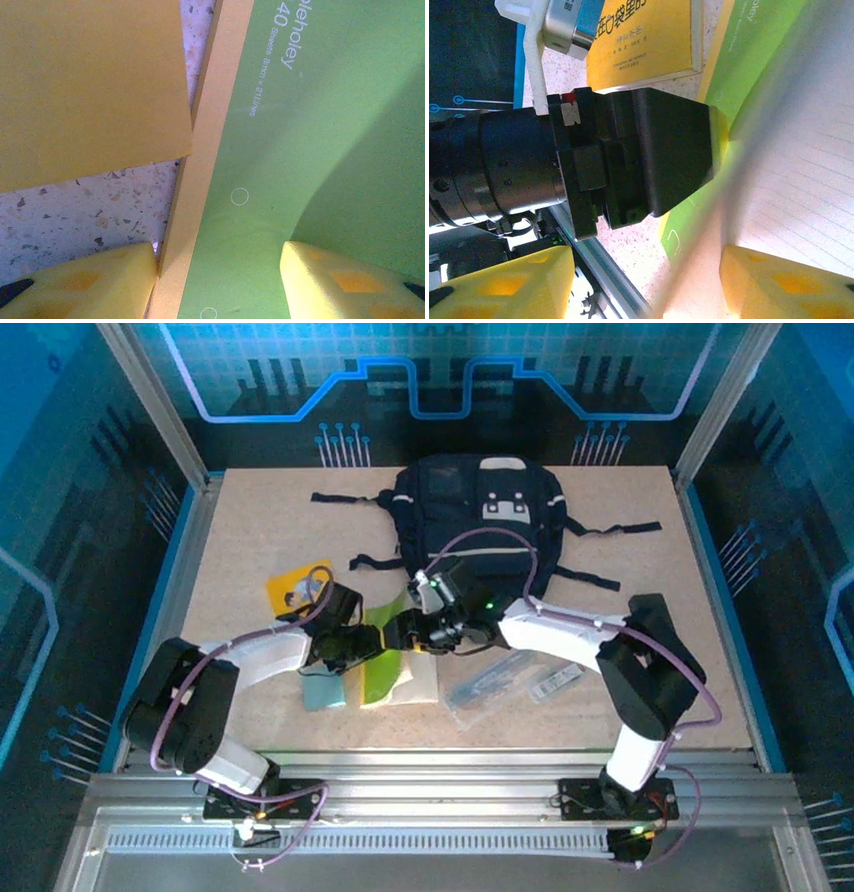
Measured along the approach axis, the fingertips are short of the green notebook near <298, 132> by 1.8 centimeters.
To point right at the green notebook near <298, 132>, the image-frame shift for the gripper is up.
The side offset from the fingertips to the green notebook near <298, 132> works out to 2.9 centimeters right.
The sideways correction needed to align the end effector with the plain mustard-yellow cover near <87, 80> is 2.9 centimeters left.
